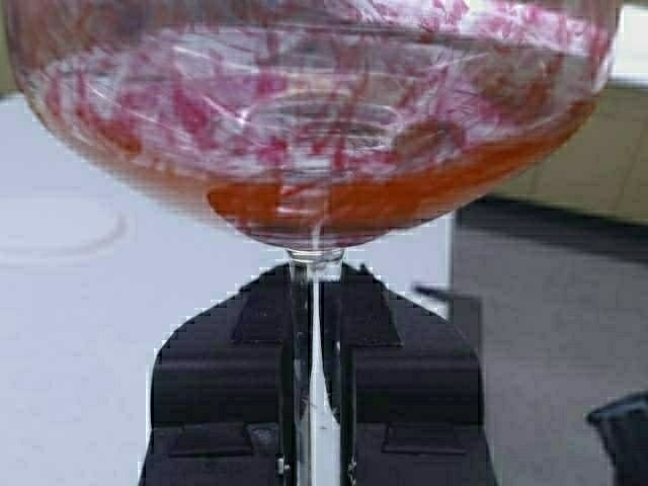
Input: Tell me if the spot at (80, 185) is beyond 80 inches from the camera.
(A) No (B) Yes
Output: A
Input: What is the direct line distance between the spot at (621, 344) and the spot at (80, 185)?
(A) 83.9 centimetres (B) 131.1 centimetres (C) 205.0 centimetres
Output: C
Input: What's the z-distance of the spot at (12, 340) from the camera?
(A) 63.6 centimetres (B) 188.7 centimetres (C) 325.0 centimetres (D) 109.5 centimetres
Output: A
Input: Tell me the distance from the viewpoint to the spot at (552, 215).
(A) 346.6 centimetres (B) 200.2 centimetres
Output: A
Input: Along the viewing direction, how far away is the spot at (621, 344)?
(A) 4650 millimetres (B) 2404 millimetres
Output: B
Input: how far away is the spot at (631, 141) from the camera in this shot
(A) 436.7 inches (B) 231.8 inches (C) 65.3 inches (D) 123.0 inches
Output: D
